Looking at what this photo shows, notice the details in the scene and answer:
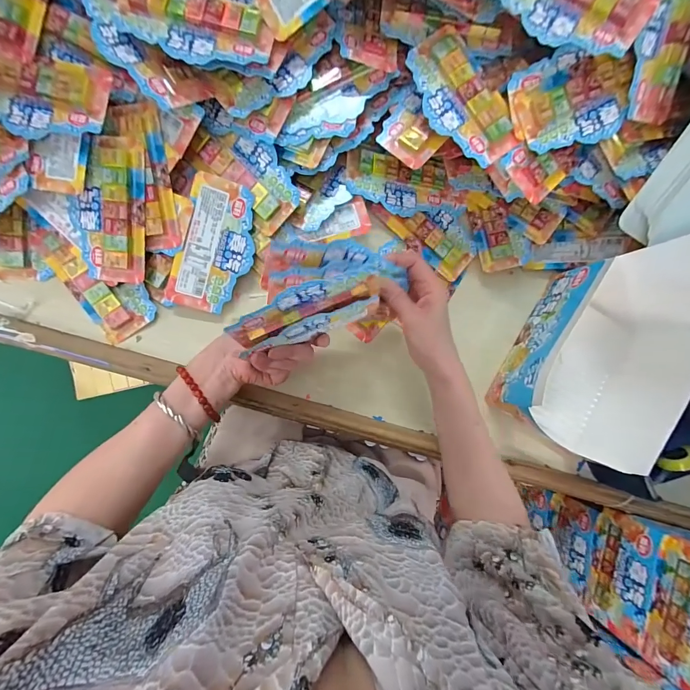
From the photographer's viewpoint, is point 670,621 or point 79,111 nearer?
point 79,111

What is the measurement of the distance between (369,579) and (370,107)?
460 millimetres

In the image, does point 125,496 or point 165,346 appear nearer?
point 125,496

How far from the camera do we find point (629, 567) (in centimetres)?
47.4

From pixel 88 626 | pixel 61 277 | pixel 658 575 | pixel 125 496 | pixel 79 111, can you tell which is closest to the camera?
pixel 88 626

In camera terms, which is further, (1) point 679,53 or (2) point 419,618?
(1) point 679,53

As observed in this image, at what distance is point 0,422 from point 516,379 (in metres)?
1.22

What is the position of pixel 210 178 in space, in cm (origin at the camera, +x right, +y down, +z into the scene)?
(-14.7, -18.1, 38.5)

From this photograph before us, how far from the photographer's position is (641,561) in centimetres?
46.3

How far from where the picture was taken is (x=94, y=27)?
332 millimetres

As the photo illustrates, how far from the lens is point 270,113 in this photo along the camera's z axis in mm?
377

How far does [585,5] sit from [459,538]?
507 millimetres

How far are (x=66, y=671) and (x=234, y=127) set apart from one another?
1.486ft

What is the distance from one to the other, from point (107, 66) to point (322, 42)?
0.22m

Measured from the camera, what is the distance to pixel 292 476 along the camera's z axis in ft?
1.31

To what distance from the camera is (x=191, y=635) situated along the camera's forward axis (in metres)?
0.16

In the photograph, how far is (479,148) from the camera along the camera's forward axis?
378mm

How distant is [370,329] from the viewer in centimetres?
45.7

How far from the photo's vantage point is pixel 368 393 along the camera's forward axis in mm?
441

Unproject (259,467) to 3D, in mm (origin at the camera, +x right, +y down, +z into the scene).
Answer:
(-97, 139, 400)

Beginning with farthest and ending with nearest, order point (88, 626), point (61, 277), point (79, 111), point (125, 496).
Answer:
point (61, 277), point (79, 111), point (125, 496), point (88, 626)

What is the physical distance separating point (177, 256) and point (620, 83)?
0.49m

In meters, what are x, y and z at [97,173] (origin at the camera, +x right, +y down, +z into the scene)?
(-0.256, -0.177, 0.365)
